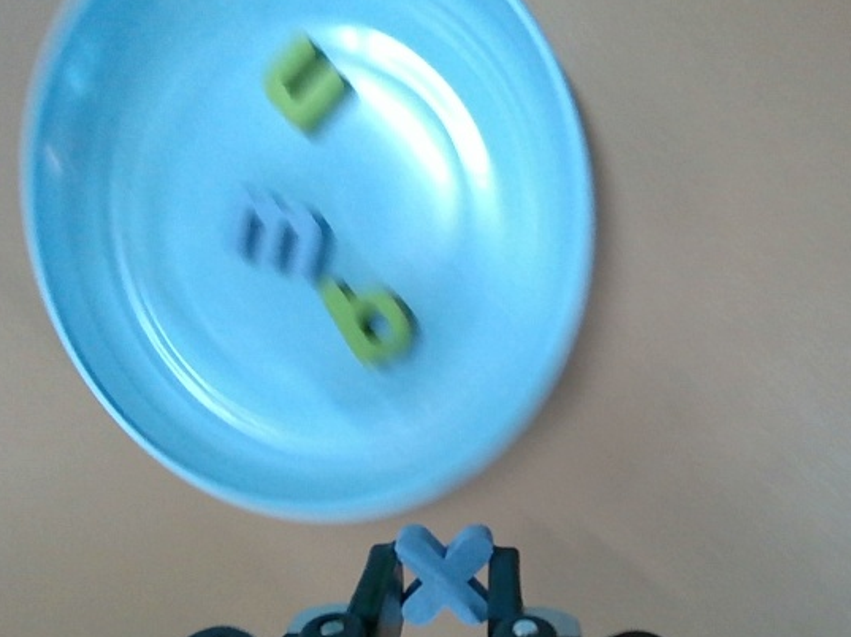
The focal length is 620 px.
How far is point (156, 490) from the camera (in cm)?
25.9
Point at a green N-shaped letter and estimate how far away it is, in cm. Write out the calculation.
Location: (306, 87)
Edges: (277, 58), (331, 112)
Apparent size = sqrt((331 - 277)**2 + (112 - 58)**2) = 76 px
Real size ~ 2.5 cm
Distance = focal length * real size / apparent size = 620 * 2.5 / 76 = 20.4 cm
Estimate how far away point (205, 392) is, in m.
0.230
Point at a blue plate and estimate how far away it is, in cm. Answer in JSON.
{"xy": [442, 183], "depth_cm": 20.2}
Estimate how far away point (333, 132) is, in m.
0.206
